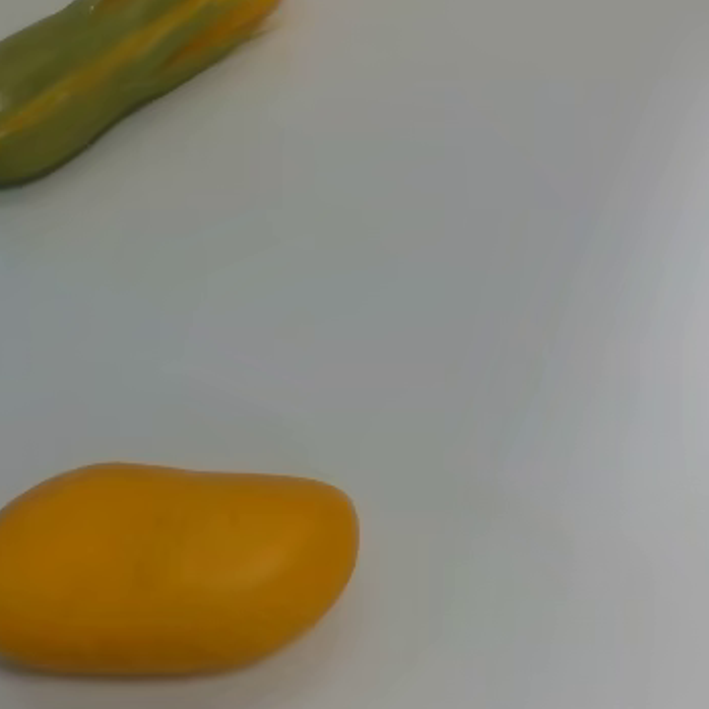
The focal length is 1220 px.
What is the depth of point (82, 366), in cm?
46.4
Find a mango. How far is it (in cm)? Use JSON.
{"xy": [118, 567], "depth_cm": 35.0}
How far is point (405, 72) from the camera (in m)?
0.554
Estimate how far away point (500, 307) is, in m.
0.470
